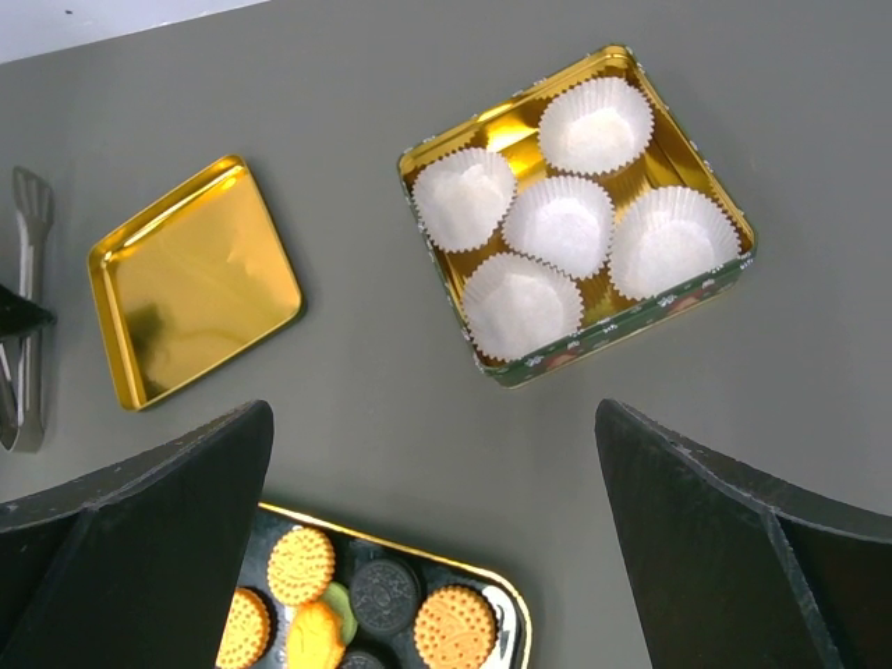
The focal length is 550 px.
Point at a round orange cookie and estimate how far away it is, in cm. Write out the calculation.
Pixel: (456, 620)
Opposite edges: (414, 627), (495, 627)
Size in the image = 495 − 414 = 81 px
Real size ≈ 4.8 cm
Distance = focal length × real size ÷ size in the image = 550 × 4.8 ÷ 81 = 32.6 cm
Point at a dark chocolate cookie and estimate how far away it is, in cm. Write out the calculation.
Pixel: (385, 595)
Opposite edges: (385, 559), (385, 634)
Size in the image = 634 − 559 = 75 px
Real size ≈ 4.2 cm
Distance = focal length × real size ÷ size in the image = 550 × 4.2 ÷ 75 = 30.8 cm
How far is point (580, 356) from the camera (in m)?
0.34
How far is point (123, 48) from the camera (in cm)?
57.1
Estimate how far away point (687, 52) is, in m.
0.38
